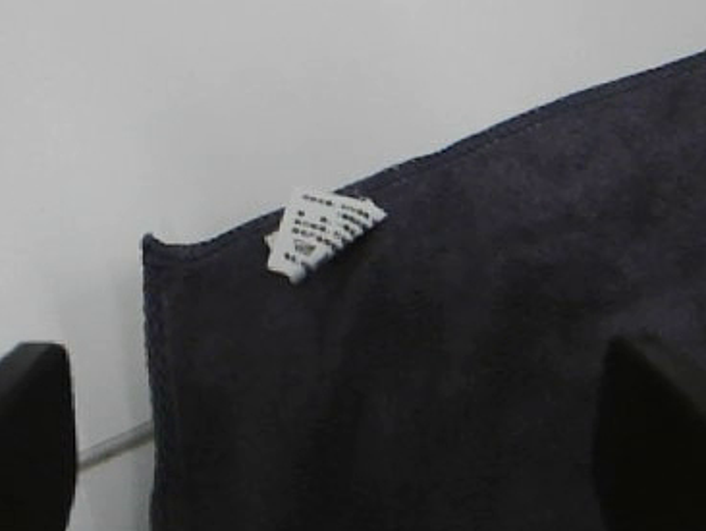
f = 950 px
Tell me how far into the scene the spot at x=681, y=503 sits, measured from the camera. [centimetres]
The camera is 10.1 cm from the spot at x=681, y=503.
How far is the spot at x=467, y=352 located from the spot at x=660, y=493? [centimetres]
Just about 9.9 cm.
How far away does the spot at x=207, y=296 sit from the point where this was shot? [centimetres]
Maybe 21.4 cm.
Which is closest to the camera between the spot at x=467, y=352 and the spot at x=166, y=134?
I'd say the spot at x=467, y=352.
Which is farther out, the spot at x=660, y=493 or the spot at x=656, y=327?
The spot at x=656, y=327, it's more distant.
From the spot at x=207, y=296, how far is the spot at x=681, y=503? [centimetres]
Looks like 13.2 cm.
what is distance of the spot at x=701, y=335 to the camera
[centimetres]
Depth: 20.4 cm.
